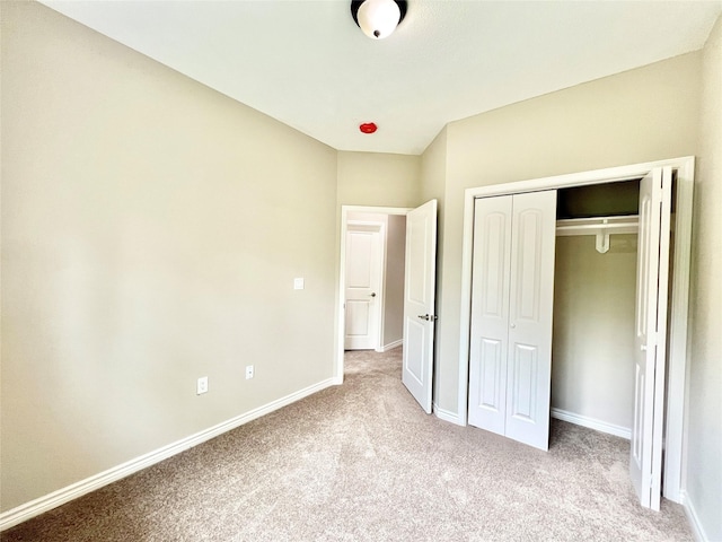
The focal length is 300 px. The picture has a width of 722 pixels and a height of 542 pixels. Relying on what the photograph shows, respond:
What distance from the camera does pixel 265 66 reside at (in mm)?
1906

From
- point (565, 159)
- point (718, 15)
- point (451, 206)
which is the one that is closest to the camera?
point (718, 15)

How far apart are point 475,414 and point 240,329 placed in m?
2.07

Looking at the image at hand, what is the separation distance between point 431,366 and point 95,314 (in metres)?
2.45

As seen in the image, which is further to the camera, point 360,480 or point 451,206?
point 451,206

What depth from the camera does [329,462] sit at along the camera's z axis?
6.62 feet

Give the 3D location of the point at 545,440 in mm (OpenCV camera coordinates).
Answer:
(1353, 1246, 2203)

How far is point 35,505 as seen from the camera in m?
1.54

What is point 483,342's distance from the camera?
2.46 metres

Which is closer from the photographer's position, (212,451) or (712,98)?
(712,98)

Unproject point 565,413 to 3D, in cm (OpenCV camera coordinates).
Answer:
(182, 127, 266)

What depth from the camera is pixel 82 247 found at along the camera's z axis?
1652mm

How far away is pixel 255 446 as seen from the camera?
2.18 meters

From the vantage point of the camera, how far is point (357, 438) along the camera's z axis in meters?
2.31

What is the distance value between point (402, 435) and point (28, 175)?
278 centimetres

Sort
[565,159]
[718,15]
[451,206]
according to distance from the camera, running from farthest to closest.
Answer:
1. [451,206]
2. [565,159]
3. [718,15]

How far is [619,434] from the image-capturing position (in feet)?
7.94

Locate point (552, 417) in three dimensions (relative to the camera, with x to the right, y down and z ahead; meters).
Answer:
(1.74, 1.33, 2.74)

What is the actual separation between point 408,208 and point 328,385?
6.98 ft

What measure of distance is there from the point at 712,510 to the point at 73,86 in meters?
3.74

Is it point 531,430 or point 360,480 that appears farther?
point 531,430

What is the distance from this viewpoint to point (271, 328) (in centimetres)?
270

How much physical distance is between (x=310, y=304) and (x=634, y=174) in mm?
2669
